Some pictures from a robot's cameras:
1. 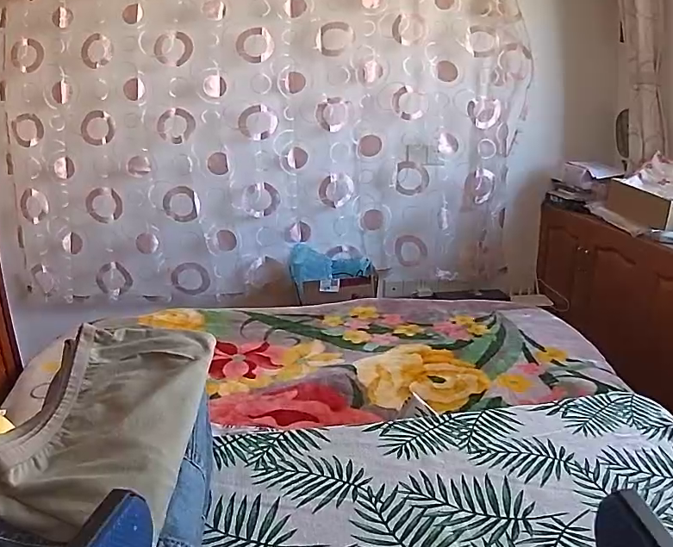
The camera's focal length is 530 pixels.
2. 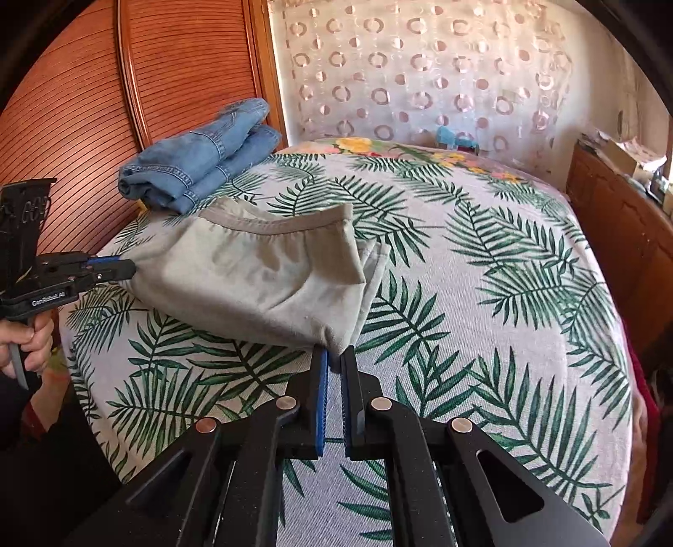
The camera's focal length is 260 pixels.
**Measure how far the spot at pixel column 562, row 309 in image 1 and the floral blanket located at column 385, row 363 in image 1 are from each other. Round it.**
Approximately 1.3 m.

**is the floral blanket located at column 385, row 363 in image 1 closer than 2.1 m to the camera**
yes

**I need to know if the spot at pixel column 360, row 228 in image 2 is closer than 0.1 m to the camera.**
no

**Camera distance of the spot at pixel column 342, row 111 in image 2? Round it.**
The camera is 1.7 m from the spot at pixel column 342, row 111 in image 2.

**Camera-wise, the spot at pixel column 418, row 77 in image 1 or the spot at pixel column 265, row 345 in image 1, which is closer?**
Pretty sure it's the spot at pixel column 265, row 345 in image 1.

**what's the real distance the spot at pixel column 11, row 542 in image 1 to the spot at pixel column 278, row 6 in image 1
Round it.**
Just about 2.1 m.

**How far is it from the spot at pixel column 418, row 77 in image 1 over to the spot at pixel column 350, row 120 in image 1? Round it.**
About 0.3 m apart.

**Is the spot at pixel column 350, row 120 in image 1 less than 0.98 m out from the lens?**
no

